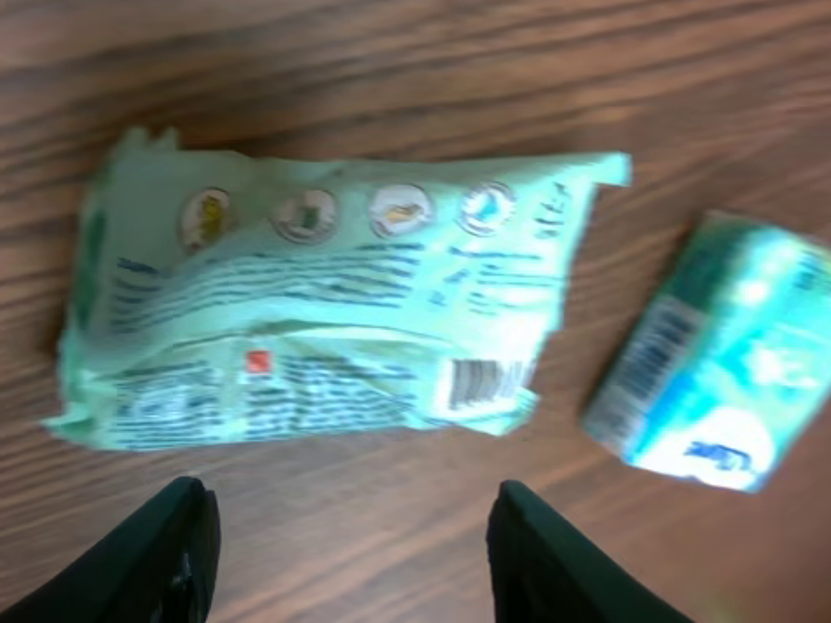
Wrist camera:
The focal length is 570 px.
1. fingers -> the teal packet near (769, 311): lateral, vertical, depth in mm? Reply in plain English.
Head 112 mm to the right, 7 mm up and 62 mm forward.
